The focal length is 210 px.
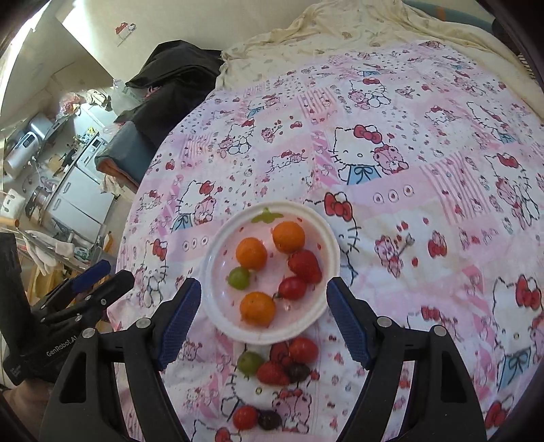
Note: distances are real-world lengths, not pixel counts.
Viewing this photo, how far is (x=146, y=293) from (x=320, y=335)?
0.319 meters

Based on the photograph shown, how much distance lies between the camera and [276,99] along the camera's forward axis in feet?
1.633

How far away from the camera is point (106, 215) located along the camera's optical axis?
2145 millimetres

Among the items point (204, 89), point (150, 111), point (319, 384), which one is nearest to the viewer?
point (319, 384)

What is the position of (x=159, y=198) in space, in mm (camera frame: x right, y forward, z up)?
(-242, 446, 64)

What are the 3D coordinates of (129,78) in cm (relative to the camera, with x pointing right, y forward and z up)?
(-106.2, 108.3, 117.0)

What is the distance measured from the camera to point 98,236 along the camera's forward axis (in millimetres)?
1968

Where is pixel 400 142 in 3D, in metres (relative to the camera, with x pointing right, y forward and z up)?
(0.215, 0.258, 0.131)

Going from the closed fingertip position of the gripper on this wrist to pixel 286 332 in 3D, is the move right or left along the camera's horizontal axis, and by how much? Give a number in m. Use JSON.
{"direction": "right", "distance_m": 0.024}

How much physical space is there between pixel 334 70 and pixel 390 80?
197 millimetres

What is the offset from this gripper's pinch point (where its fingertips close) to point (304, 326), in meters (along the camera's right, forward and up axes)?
(0.043, 0.076, -0.073)

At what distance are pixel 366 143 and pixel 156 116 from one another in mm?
710

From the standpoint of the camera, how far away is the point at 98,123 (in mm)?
1986

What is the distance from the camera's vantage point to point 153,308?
326 millimetres

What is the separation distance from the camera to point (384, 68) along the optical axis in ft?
1.216

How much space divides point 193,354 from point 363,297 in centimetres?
24.1

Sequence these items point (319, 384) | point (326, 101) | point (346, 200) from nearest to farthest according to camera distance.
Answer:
point (319, 384)
point (346, 200)
point (326, 101)

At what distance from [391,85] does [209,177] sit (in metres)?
0.473

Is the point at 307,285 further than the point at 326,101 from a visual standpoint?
No

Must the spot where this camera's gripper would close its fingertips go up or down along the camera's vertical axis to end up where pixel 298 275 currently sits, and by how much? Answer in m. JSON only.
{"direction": "down", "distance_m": 0.023}

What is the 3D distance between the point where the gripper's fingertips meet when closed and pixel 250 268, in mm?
152

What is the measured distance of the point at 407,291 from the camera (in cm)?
18.1

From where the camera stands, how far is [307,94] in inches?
17.27

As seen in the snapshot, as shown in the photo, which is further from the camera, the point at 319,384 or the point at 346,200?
the point at 346,200

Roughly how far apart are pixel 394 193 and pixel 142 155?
0.647 m

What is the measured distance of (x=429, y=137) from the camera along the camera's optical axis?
0.233 m
